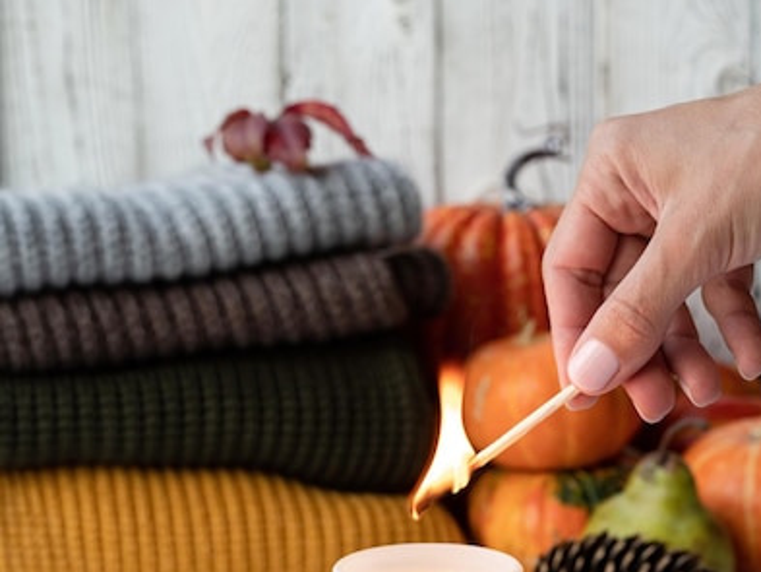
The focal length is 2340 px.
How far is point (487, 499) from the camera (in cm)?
116.1
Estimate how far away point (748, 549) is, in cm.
110.3
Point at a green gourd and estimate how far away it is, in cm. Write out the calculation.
Pixel: (667, 514)
Endpoints: (624, 487), (734, 555)
Size in the image = sqrt((734 - 624)^2 + (555 - 487)^2) = 129 px
Physical size ≈ 5.9 cm
Depth = focal length * physical size / size in the image = 2340 * 5.9 / 129 = 107.0 cm
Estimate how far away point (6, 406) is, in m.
1.03
